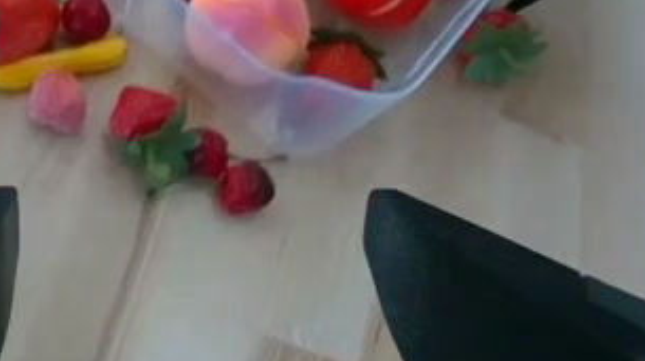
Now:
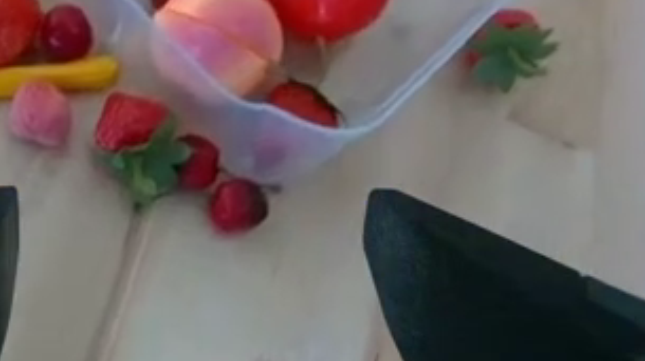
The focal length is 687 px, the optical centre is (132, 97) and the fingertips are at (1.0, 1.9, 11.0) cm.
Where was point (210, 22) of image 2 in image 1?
[246, 4]
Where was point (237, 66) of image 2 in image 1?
[271, 45]
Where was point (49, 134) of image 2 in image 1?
[66, 122]
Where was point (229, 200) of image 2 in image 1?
[237, 185]
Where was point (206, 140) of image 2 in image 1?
[214, 131]
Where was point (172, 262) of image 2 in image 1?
[183, 246]
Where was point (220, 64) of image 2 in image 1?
[257, 43]
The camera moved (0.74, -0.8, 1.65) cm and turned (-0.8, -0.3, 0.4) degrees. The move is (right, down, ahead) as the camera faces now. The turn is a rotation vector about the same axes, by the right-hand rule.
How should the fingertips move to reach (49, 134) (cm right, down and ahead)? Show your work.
Same point in image 1: (66, 122)
Lens distortion: small
Corrected for the turn = (66, 122) rotated by (0.8, 0.3, -0.4) degrees = (70, 113)
Shift in x = 70 - 49 = 21 px
Pixels from centre = 70 - 132 = -62 px
Depth = (focal length * move right - pixels from centre * move ahead) / shift = (687 * 0.74 - (-62) * 1.65) / 21 = (508.38 - (-102.3)) / 21 = 610.68 / 21 = 29.1 cm
Right of the camera = (x - centre x) * depth / focal length = (49 - 132) * 29.1 / 687 = -3.5 cm
Down from the camera = (y - centre y) * depth / focal length = (134 - 97) * 29.1 / 687 = 1.6 cm
From the fingertips = (right, down, depth) - fingertips = (-3.5, 1.6, 29.1) - (1.0, 1.9, 11.0) = (-4.5, -0.3, 18.1) cm
If I closed now, would that point be between the fingertips? no
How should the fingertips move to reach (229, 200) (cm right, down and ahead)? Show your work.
Same point in image 1: (237, 185)
Lens distortion: small
Corrected for the turn = (237, 185) rotated by (0.8, 0.3, -0.4) degrees = (241, 175)
Shift in y = 175 - 200 = -25 px
Pixels from centre = 175 - 97 = 78 px
Depth = (focal length * move down - pixels from centre * move ahead) / shift = (687 * (-0.8) - 78 * 1.65) / (-25) = (-549.6 - 128.7) / (-25) = -678.3 / (-25) = 27.1 cm
Right of the camera = (x - centre x) * depth / focal length = (229 - 132) * 27.1 / 687 = 3.8 cm
Down from the camera = (y - centre y) * depth / focal length = (200 - 97) * 27.1 / 687 = 4.1 cm
From the fingertips = (right, down, depth) - fingertips = (3.8, 4.1, 27.1) - (1.0, 1.9, 11.0) = (2.8, 2.2, 16.1) cm
If I closed now, would that point be between the fingertips? no
